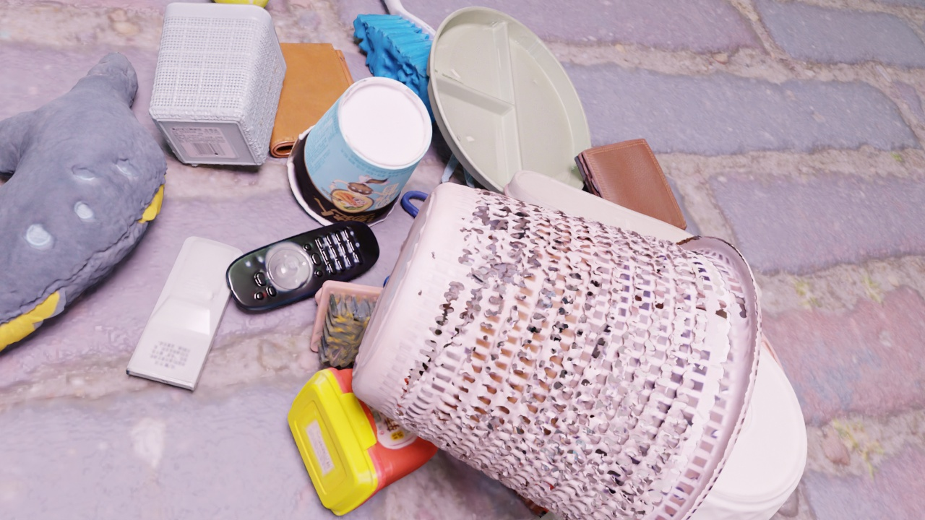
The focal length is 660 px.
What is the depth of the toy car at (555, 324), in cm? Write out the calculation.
Opposite edges: (553, 288), (552, 354)
True size across the view ≈ 6.1 cm
Size in pixels = sqrt((553 - 552)^2 + (354 - 288)^2) = 66 px
Distance from the camera = focal length * true size / size in pixels = 660 * 6.1 / 66 = 61.0 cm
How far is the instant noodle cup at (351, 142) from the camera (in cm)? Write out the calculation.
Opposite edges: (400, 82), (317, 221)
True size across the view ≈ 13.9 cm
Size in pixels = sqrt((400 - 317)^2 + (221 - 82)^2) = 162 px
Distance from the camera = focal length * true size / size in pixels = 660 * 13.9 / 162 = 56.6 cm
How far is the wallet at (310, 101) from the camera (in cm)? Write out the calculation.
Opposite edges: (299, 43), (287, 157)
True size across the view ≈ 11.4 cm
Size in pixels = sqrt((299 - 287)^2 + (157 - 43)^2) = 115 px
Distance from the camera = focal length * true size / size in pixels = 660 * 11.4 / 115 = 65.4 cm
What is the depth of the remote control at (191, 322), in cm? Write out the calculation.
Opposite edges: (214, 240), (159, 381)
True size across the view ≈ 11.6 cm
Size in pixels = sqrt((214 - 159)^2 + (381 - 240)^2) = 151 px
Distance from the camera = focal length * true size / size in pixels = 660 * 11.6 / 151 = 50.7 cm
